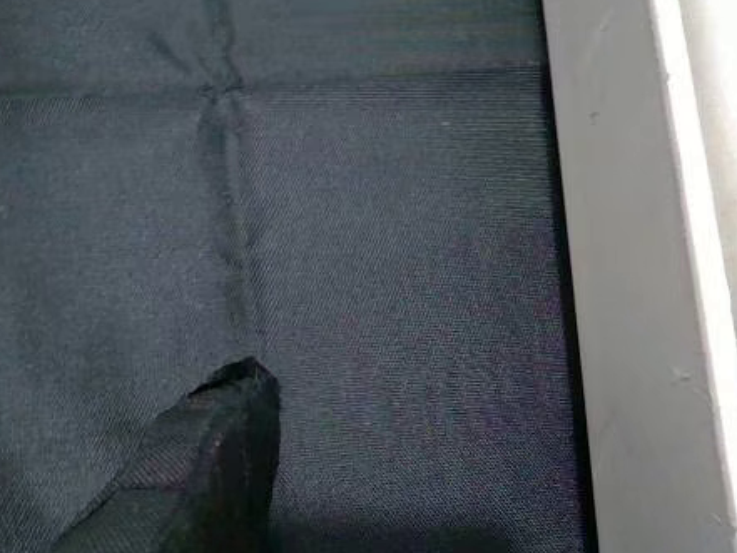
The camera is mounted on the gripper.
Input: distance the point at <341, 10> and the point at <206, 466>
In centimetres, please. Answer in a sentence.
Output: A string stretched from the point at <341, 10> to the point at <206, 466> would measure 10.8 centimetres.
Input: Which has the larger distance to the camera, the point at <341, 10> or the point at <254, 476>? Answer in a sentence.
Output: Of the point at <341, 10> and the point at <254, 476>, the one sitting further away is the point at <341, 10>.
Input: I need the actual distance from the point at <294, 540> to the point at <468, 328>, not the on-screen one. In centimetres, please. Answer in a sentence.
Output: The Euclidean distance from the point at <294, 540> to the point at <468, 328> measures 4.7 centimetres.
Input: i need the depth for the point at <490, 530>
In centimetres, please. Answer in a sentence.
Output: The z-distance from the camera to the point at <490, 530> is 10.9 centimetres.
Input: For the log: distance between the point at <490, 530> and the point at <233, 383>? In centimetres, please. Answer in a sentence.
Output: The segment joining the point at <490, 530> and the point at <233, 383> has a length of 4.9 centimetres.
